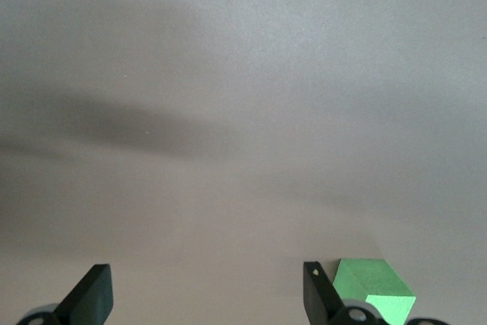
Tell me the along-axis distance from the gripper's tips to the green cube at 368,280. 7.3 in from the fingertips.
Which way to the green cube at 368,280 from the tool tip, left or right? Right, no doubt.
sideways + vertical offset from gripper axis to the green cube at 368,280 You'd move 6.6 in to the right and 4.4 in down.
